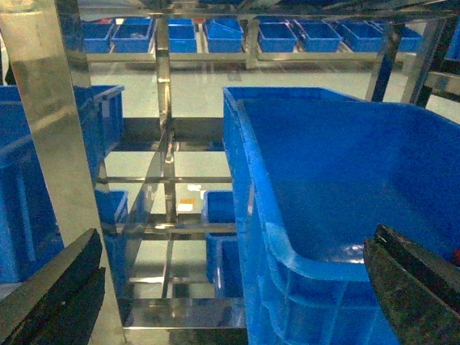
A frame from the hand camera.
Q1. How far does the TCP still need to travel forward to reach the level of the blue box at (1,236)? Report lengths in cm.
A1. About 20.9 centimeters along the axis.

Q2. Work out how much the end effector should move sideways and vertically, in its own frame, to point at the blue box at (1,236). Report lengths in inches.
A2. It's 9.6 inches to the left and 7.9 inches down.

